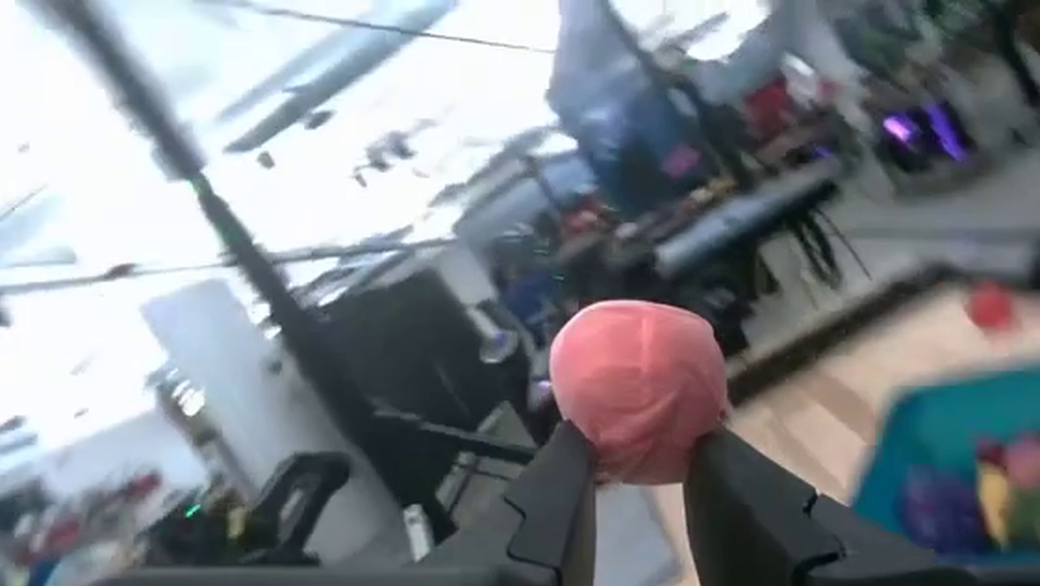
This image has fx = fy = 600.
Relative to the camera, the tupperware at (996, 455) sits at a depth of 39 centimetres.
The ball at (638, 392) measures 3 centimetres across.
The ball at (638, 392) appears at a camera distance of 10 centimetres.
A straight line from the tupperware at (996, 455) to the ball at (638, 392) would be 40 centimetres long.
